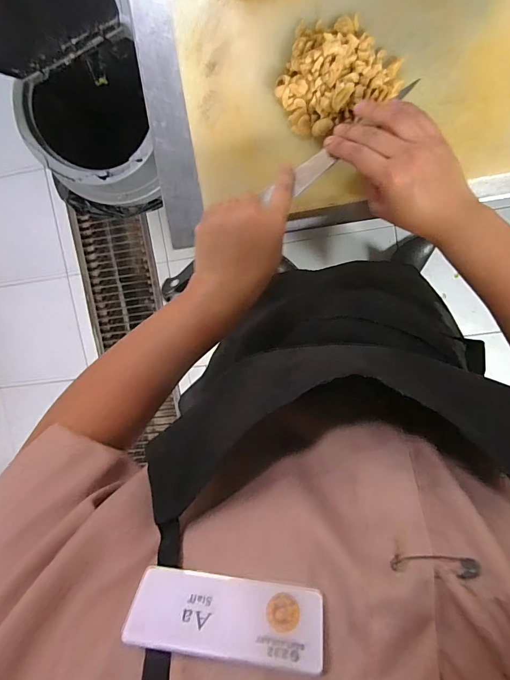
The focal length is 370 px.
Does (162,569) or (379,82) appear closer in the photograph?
(162,569)

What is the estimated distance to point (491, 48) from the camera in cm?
33.0

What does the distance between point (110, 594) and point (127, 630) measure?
3.0 centimetres

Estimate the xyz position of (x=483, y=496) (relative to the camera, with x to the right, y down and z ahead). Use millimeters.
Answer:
(116, 76, 197)

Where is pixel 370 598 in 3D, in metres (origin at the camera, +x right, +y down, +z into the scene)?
(0.047, 0.102, 0.166)

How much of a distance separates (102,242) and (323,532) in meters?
1.573

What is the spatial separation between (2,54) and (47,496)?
0.800m

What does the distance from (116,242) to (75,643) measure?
158.4 centimetres

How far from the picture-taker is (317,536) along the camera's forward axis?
18.2cm

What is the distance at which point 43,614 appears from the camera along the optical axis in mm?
176

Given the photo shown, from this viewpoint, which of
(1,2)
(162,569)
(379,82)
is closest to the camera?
(162,569)

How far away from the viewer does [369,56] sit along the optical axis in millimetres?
334

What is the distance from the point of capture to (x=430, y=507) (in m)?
0.185

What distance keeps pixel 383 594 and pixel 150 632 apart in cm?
9.3

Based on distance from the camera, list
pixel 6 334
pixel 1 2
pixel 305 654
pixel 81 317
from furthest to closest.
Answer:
1. pixel 6 334
2. pixel 81 317
3. pixel 1 2
4. pixel 305 654

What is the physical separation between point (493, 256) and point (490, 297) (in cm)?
3.8

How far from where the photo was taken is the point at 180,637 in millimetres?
159

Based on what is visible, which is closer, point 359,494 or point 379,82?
point 359,494

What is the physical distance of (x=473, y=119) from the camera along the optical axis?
1.179 ft

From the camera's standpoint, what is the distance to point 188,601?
166mm

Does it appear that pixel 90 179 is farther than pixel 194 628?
Yes

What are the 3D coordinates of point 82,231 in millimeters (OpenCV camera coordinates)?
(-684, -448, 1439)

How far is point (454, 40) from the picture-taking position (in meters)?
0.337
